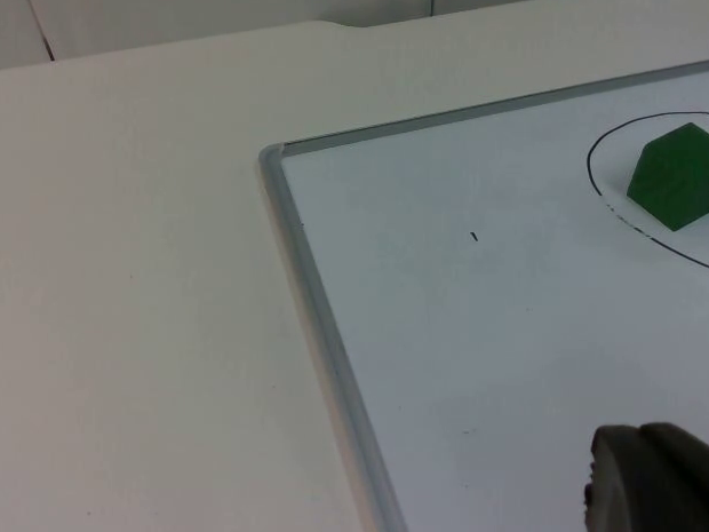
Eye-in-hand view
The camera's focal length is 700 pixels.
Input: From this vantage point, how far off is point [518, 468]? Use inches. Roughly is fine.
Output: 16 in
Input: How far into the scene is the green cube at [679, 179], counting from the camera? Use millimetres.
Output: 504 mm
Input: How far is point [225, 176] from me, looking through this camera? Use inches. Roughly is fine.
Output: 23 in
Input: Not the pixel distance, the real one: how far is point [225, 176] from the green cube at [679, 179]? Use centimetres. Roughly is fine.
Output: 35 cm
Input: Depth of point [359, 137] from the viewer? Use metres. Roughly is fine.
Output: 0.61 m
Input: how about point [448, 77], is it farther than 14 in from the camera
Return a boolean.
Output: true
